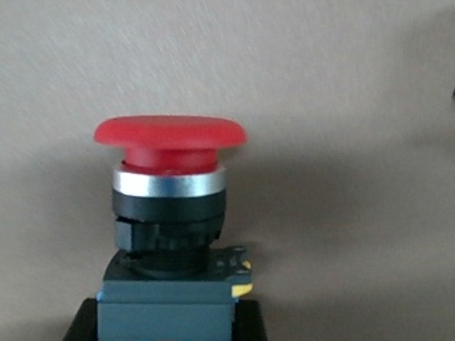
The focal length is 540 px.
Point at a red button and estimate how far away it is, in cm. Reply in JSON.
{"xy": [170, 138], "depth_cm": 13.3}
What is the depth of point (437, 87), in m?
0.160
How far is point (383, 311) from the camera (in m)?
0.162
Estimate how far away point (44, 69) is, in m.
0.162
